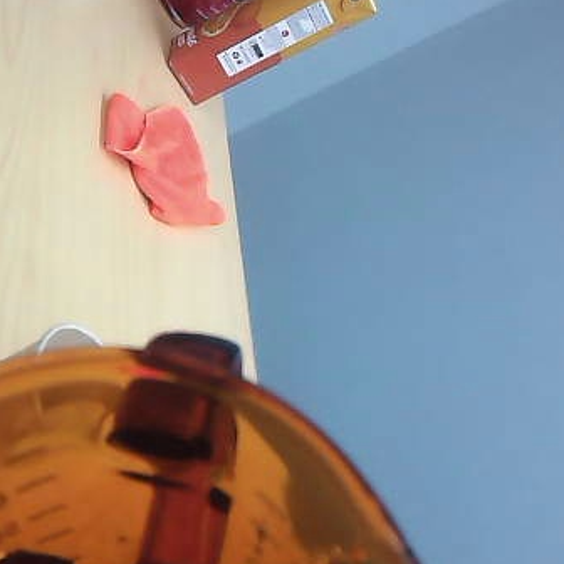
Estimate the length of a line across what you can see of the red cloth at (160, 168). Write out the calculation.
Physical size: about 12.3 cm
Endpoints: (135, 104), (183, 224)
Size in pixels = sqrt((183 - 135)^2 + (224 - 104)^2) = 129 px
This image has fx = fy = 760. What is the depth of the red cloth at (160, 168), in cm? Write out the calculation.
Depth = focal length * physical size / size in pixels = 760 * 12.3 / 129 = 72.5 cm
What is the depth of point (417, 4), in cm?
228.8
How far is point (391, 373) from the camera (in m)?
1.846
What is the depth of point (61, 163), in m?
0.603
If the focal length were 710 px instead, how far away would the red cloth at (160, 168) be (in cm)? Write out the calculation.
Depth = focal length * physical size / size in pixels = 710 * 12.3 / 129 = 67.7 cm
